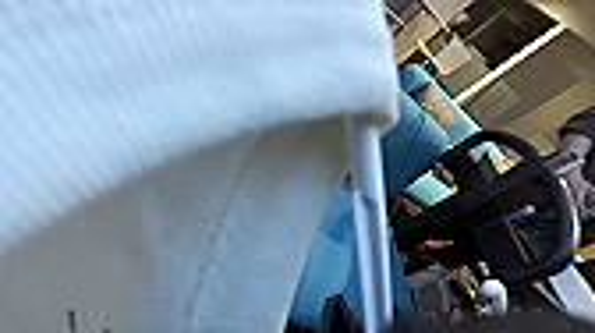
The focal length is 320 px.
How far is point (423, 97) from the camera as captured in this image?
1807mm

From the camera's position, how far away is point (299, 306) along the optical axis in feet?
2.259

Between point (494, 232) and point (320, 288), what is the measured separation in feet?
1.512

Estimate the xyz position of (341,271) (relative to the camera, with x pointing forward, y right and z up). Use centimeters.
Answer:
(79.3, 12.1, -23.9)

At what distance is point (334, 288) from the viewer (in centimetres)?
74.2

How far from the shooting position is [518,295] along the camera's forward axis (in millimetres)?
643

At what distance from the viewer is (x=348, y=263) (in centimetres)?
82.5

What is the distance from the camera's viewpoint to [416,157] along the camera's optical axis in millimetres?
1085

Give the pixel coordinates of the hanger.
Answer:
(370, 232)

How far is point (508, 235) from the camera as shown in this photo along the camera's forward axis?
0.755 meters

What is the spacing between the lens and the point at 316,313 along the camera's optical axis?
706mm

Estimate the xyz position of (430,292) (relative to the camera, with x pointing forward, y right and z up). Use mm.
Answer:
(1257, 544, -465)
